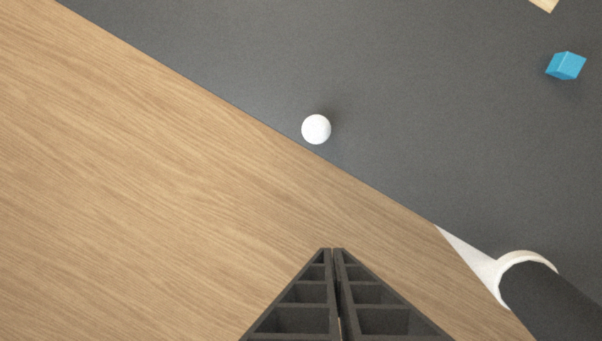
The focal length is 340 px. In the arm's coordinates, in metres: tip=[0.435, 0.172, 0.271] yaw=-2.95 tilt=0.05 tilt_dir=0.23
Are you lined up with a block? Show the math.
Block: at (566, 65)
Spot straight below the gripper: (330, 156)
Offset right in the image ~ 0.286 m
Offset up in the image ~ 0.120 m
Image right, in the arm's axes = (cos(yaw), sin(yaw)) = (cos(-2.95), sin(-2.95)) = (-0.982, -0.190)
Image up, in the arm's axes = (-sin(yaw), cos(yaw)) = (0.190, -0.982)
Move = offset right * image right + offset up * image up = 0.286 * (-0.982, -0.190) + 0.120 * (0.190, -0.982) = (-0.258, -0.172) m
Target = tip + move = (0.435, 0.172) + (-0.258, -0.172) = (0.177, 0.000) m
Distance to move = sqrt((-0.258)**2 + (-0.172)**2) = 0.310 m
Lined up (within 0.02 m)? 0.310 >= 0.02, so no
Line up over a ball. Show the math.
Ball: at (316, 129)
Spot straight below the gripper: (330, 156)
Offset right in the image ~ -0.019 m
Offset up in the image ~ 0.042 m
Image right, in the arm's axes = (cos(yaw), sin(yaw)) = (cos(-2.95), sin(-2.95)) = (-0.982, -0.190)
Image up, in the arm's axes = (-sin(yaw), cos(yaw)) = (0.190, -0.982)
Move = offset right * image right + offset up * image up = -0.019 * (-0.982, -0.190) + 0.042 * (0.190, -0.982) = (0.027, -0.038) m
Target = tip + move = (0.435, 0.172) + (0.027, -0.038) = (0.462, 0.134) m
Distance to move = sqrt(0.027**2 + (-0.038)**2) = 0.047 m
Lined up before the move (within 0.02 m)? 0.047 >= 0.02, so no
